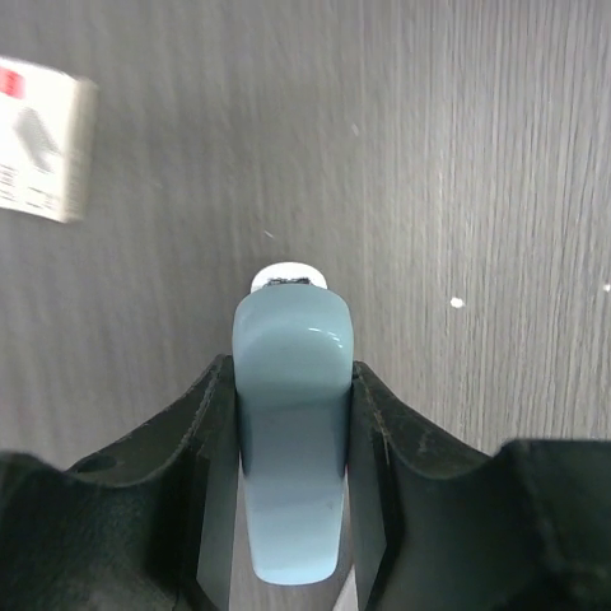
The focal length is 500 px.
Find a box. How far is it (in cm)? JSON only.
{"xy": [38, 115], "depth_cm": 18.0}
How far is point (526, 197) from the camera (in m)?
0.198
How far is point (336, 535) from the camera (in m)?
0.144
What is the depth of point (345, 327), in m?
0.115
